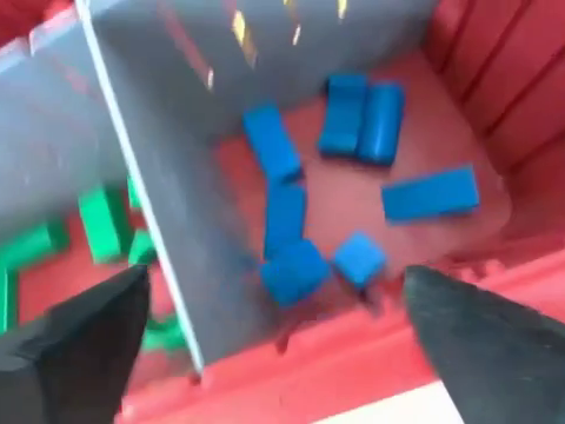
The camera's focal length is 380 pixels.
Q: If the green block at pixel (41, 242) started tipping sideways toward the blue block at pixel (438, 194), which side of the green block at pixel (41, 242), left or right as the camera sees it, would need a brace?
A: Right
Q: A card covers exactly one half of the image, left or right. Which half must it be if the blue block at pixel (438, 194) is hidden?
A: Right
